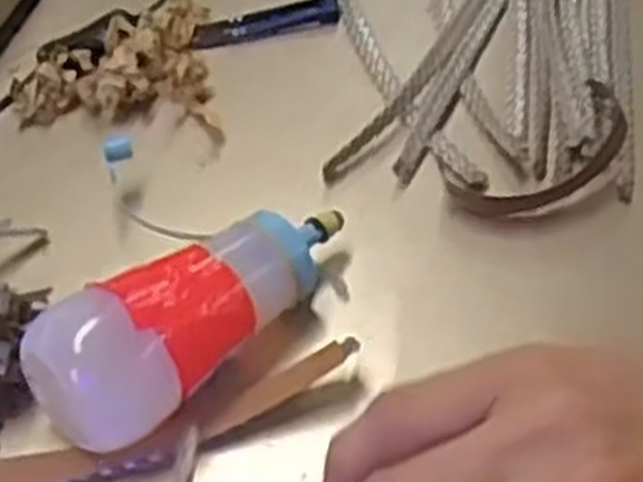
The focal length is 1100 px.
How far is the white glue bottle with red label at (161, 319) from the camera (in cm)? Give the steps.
Opposite edges: (28, 389), (342, 221)
True span: about 15.8 cm
Apparent span = sqrt((342 - 28)^2 + (389 - 221)^2) = 356 px
Depth = focal length * true span / apparent span = 1100 * 15.8 / 356 = 48.8 cm
